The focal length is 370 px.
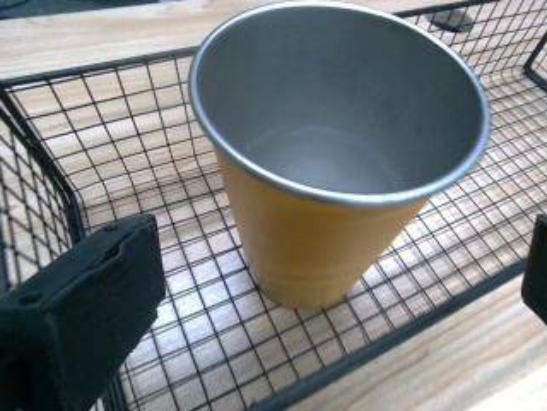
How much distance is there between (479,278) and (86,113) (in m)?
0.261

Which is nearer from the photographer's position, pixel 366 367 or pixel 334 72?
pixel 334 72

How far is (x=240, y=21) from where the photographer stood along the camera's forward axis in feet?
0.388

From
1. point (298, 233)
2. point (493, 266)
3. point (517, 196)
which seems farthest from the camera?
point (517, 196)

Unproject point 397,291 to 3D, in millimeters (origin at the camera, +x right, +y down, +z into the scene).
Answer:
(65, 45, 190)

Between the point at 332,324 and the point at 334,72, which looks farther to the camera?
the point at 332,324

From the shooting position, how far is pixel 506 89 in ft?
0.948

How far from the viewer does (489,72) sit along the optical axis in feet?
0.951

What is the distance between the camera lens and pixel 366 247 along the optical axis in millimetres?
110

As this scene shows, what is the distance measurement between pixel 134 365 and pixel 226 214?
3.35 inches

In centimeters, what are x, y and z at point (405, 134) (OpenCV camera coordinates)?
(5.1, -2.8, 14.0)

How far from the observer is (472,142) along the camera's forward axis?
98 mm

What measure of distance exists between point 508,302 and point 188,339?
166 mm

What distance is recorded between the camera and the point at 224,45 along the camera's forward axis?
11.8cm

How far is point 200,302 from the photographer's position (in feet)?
0.599

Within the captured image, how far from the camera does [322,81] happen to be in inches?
5.81

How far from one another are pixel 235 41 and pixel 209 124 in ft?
0.151
